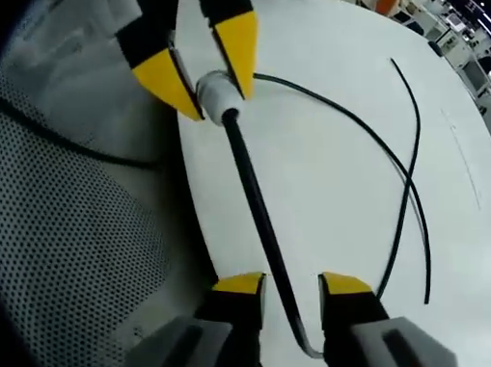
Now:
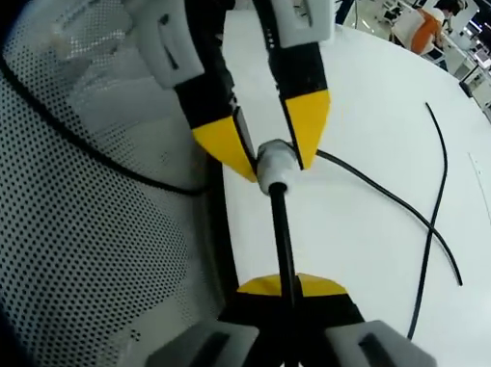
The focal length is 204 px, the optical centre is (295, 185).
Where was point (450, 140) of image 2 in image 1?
[421, 95]
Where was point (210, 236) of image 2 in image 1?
[175, 206]
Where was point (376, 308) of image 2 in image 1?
[357, 265]
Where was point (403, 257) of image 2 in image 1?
[379, 209]
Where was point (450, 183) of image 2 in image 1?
[425, 139]
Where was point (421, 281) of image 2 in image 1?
[401, 234]
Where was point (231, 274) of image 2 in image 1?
[201, 246]
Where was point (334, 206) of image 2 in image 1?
[298, 160]
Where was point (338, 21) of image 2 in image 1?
out of view
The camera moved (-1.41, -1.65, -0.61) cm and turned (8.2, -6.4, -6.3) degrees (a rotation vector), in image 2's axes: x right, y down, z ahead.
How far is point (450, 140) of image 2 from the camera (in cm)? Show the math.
Same point in image 1: (421, 95)
Lens distortion: too large to triangulate
Depth ≈ 37.1 cm
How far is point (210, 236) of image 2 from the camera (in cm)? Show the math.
Same point in image 1: (175, 206)
Lens distortion: too large to triangulate
Depth ≈ 17.9 cm
